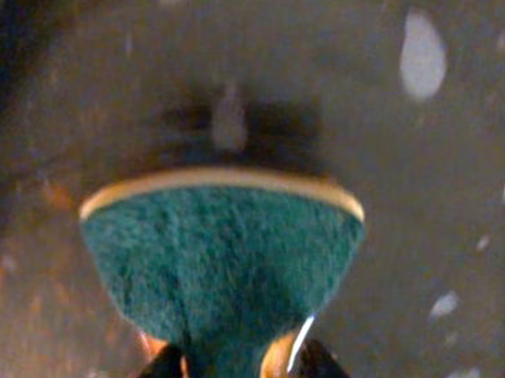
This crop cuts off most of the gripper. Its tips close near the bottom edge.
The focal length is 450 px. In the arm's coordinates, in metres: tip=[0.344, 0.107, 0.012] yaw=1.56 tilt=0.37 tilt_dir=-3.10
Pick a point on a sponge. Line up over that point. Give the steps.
Sponge: at (220, 254)
Where the gripper would land: (242, 364)
Offset right in the image ≈ -0.004 m
Offset up in the image ≈ 0.025 m
Image right, in the arm's axes = (cos(yaw), sin(yaw)) = (cos(1.56), sin(1.56)) = (0.011, 1.000)
Image up, in the arm's axes = (-sin(yaw), cos(yaw)) = (-1.000, 0.011)
Move = offset right * image right + offset up * image up = -0.004 * (0.011, 1.000) + 0.025 * (-1.000, 0.011) = (-0.025, -0.004) m
Goal = tip + move = (0.344, 0.107) + (-0.025, -0.004) = (0.319, 0.103) m
Length of the move = sqrt((-0.025)^2 + (-0.004)^2) = 0.025 m
Lined up before moving (within 0.02 m)? 0.025 >= 0.02, so no
